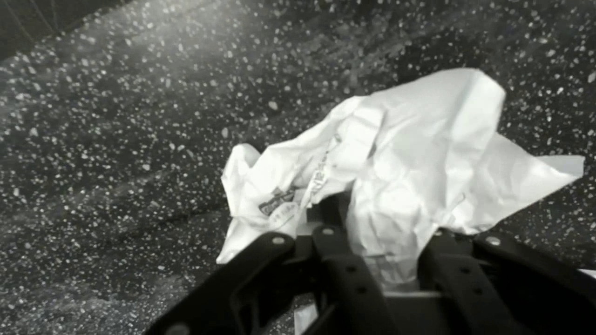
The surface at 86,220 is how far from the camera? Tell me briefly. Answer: It's 7.7 inches away.
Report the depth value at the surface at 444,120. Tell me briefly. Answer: 4.7 inches from the camera.
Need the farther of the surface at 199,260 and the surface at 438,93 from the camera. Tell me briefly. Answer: That would be the surface at 199,260.
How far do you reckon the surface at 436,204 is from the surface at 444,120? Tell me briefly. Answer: Somewhere around 1.2 inches.
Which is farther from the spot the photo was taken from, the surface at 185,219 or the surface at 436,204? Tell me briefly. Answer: I'd go with the surface at 185,219.
